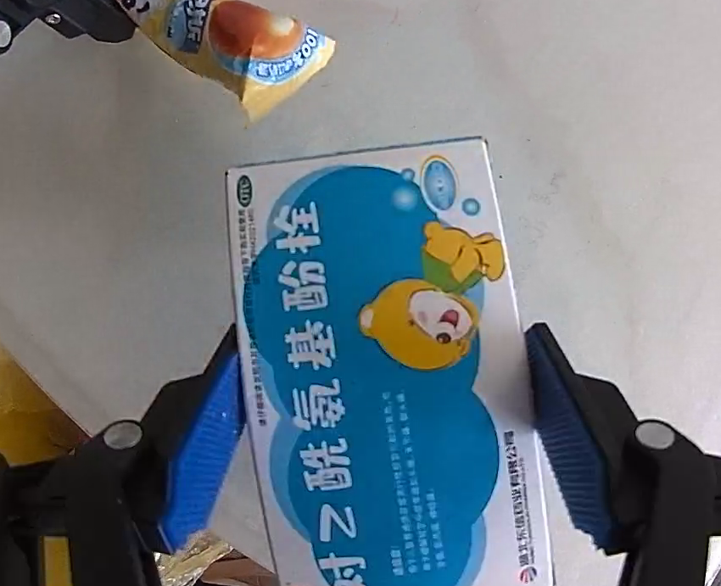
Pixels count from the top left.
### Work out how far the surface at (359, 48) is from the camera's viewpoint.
7.6 inches

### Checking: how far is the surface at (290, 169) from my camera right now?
4.5 inches

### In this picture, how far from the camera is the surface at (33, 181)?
6.7 inches

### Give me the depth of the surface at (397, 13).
7.7 inches

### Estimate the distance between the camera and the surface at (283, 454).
4.1 inches

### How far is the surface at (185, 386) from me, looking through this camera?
3.8 inches

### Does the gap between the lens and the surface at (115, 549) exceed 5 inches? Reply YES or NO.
NO

